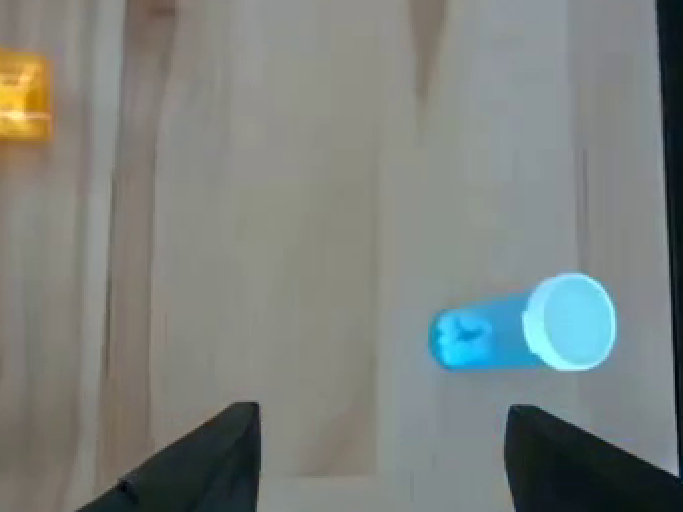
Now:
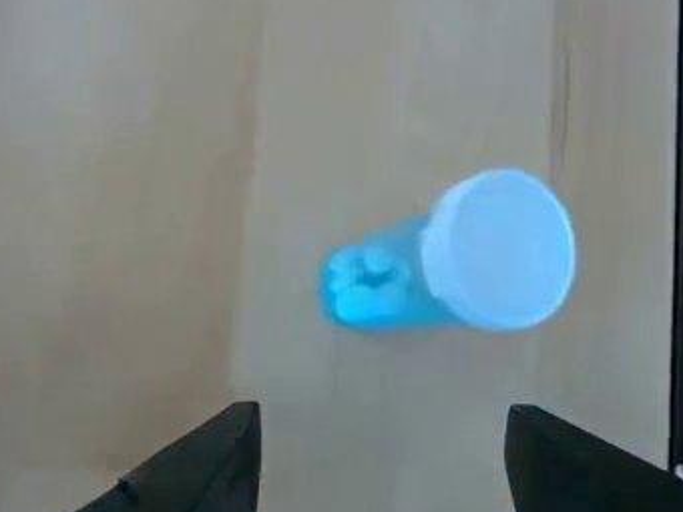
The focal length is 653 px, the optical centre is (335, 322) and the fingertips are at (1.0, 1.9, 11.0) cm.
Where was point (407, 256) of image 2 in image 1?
[491, 319]
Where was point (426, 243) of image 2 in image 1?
[525, 322]
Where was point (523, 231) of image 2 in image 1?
[583, 312]
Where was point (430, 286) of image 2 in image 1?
[530, 346]
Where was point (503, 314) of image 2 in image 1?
[573, 361]
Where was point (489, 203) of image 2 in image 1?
[563, 297]
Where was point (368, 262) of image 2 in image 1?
[463, 324]
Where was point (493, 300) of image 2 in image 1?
[566, 352]
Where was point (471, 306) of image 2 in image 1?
[555, 357]
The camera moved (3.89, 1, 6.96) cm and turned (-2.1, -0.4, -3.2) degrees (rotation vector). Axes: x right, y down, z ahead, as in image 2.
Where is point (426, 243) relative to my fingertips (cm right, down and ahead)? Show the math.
Match in image 1: (525, 322)
Lens distortion: small
With the camera's turn undone = (525, 322) rotated by (2.1, 0.4, 3.2) degrees = (530, 309)
Parallax in x = 530 - 426 = 104 px
Pixels from centre = 530 - 335 = 195 px
Depth = (focal length × move right - pixels from centre × move ahead) / parallax = (653 × 3.89 - 195 × 6.96) / 104 = (2540.17 - 1357.2) / 104 = 1182.97 / 104 = 11.4 cm
Right of the camera = (x - centre x) × depth / focal length = (426 - 335) × 11.4 / 653 = 1.6 cm
Down from the camera = (y - centre y) × depth / focal length = (243 - 322) × 11.4 / 653 = -1.4 cm
From the fingertips = (right, down, depth) - fingertips = (1.6, -1.4, 11.4) - (1.0, 1.9, 11.0) = (0.6, -3.3, 0.4) cm
Would the fingertips close on that exact spot? no
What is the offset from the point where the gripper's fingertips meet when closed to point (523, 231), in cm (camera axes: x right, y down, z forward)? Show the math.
Match in image 1: (583, 312)
Lens distortion: small
With the camera's turn undone = (583, 312) rotated by (2.1, 0.4, 3.2) degrees = (589, 302)
Parallax in y = 302 - 231 = 71 px
Pixels from centre = 302 - 322 = -20 px
Depth = (focal length × move down - pixels from centre × move ahead) / parallax = (653 × 1 - (-20) × 6.96) / 71 = (653 - (-139.2)) / 71 = 792.2 / 71 = 11.2 cm
Right of the camera = (x - centre x) × depth / focal length = (523 - 335) × 11.2 / 653 = 3.2 cm
Down from the camera = (y - centre y) × depth / focal length = (231 - 322) × 11.2 / 653 = -1.6 cm
From the fingertips = (right, down, depth) - fingertips = (3.2, -1.6, 11.2) - (1.0, 1.9, 11.0) = (2.2, -3.5, 0.2) cm
Would the fingertips close on that exact spot? no
